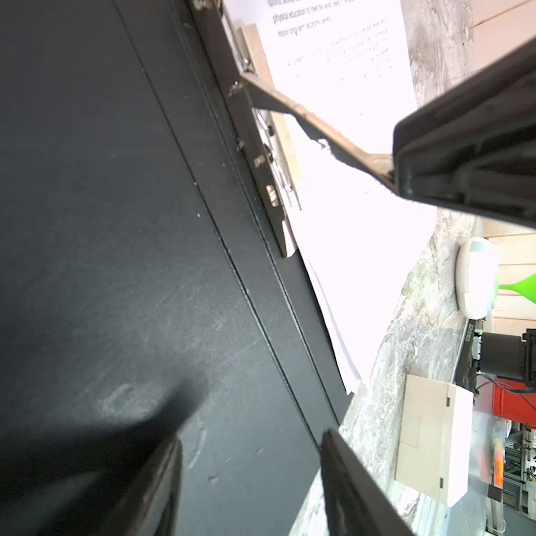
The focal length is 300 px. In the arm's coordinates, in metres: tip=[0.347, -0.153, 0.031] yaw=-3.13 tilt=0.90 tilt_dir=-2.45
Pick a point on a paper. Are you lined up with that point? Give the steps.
Paper: pixel (335, 45)
Where the gripper would land, going straight down: (208, 429)
Error right in the picture ≈ 0.080 m
Error up in the picture ≈ 0.174 m
Picture right, in the arm's axes = (cos(yaw), sin(yaw)) = (cos(-3.13), sin(-3.13)) = (-1.000, -0.012)
Picture up, in the arm's axes = (-sin(yaw), cos(yaw)) = (0.012, -1.000)
Move = error right * picture right + error up * picture up = 0.080 * (-1.000, -0.012) + 0.174 * (0.012, -1.000) = (-0.078, -0.175) m
Target = tip + move = (0.347, -0.153) + (-0.078, -0.175) = (0.269, -0.328) m
Distance to move = sqrt((-0.078)^2 + (-0.175)^2) = 0.192 m
Lined up (within 0.02 m)? 0.192 >= 0.02, so no
